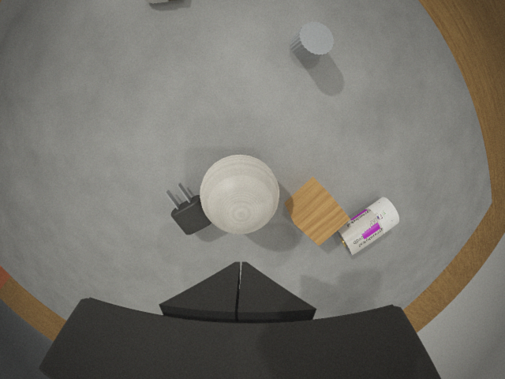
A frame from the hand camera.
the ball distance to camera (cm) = 12.3
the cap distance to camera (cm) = 11.5
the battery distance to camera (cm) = 17.8
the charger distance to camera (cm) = 16.5
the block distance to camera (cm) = 15.6
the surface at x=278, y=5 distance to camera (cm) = 12.0
